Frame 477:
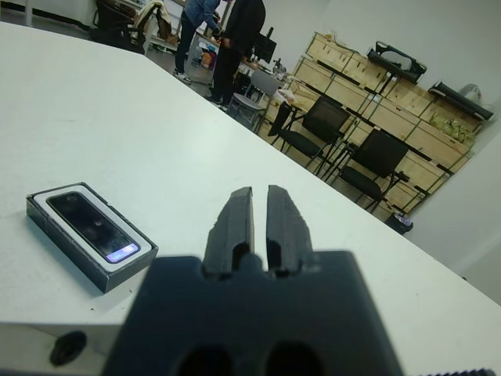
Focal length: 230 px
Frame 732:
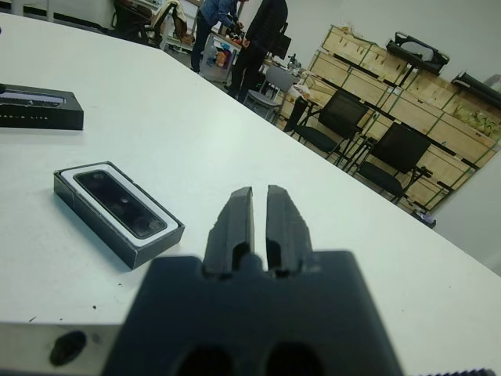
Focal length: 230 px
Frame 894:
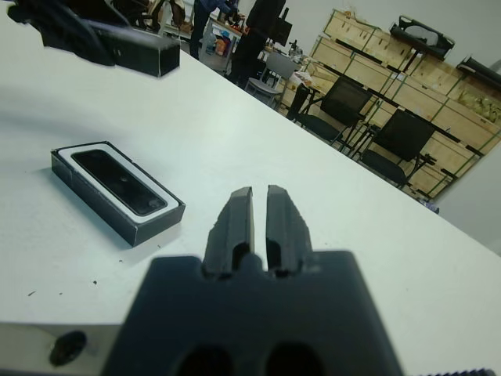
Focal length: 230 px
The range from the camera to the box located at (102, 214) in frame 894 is 17.8cm.
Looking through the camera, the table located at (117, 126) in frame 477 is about 38.1cm away.
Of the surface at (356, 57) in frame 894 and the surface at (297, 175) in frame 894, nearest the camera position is the surface at (297, 175) in frame 894.
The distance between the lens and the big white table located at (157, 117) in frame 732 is 39.9cm.
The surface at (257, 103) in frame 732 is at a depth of 287.2cm.
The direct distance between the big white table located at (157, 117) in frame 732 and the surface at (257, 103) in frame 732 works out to 269.6cm.
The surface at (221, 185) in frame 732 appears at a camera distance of 32.1cm.
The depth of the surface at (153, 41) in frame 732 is 283.6cm.
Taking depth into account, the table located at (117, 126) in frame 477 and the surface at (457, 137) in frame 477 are 328.7cm apart.
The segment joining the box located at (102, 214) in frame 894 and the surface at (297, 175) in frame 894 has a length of 29.7cm.
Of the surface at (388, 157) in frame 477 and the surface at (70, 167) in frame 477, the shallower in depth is the surface at (70, 167) in frame 477.
